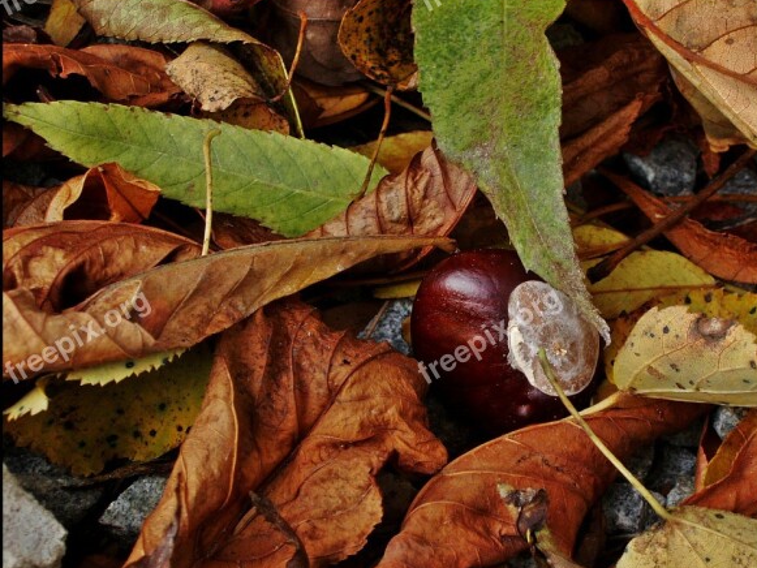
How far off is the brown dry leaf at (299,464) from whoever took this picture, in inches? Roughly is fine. The camera is 9 inches from the brown dry leaf at (299,464).
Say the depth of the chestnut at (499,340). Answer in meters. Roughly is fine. Close to 0.25 meters.
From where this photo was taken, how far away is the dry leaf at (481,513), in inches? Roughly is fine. Around 9 inches.
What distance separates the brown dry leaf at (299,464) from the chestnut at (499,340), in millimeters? Straight line: 38 millimeters.
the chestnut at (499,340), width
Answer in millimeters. I'd put it at 32 millimeters.
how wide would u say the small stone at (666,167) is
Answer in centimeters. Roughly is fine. Close to 1 centimeter.
